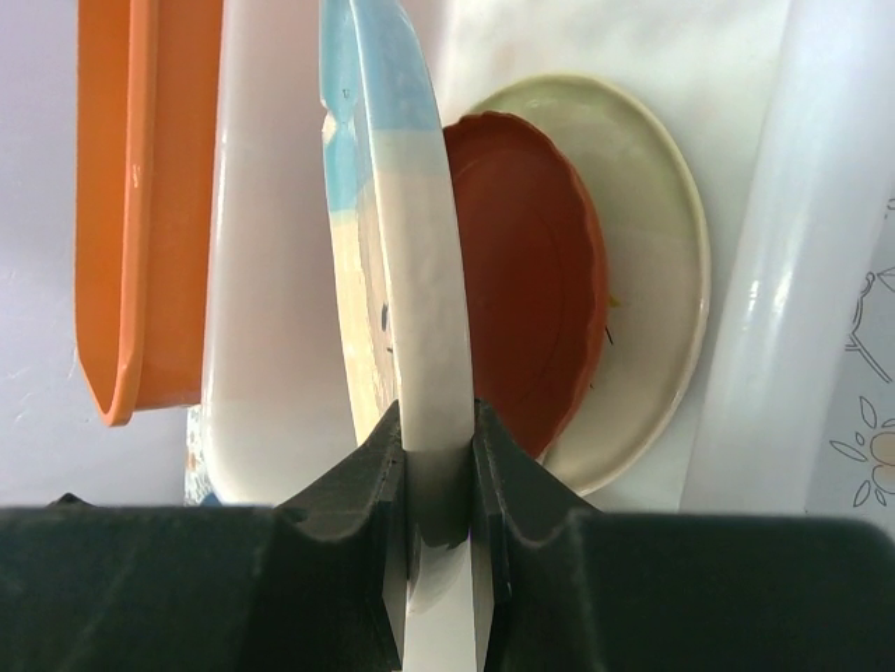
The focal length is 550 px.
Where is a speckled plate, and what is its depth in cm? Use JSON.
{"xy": [629, 161], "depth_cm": 23.8}
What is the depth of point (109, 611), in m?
0.030
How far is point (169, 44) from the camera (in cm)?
28.4
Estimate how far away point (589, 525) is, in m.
0.034
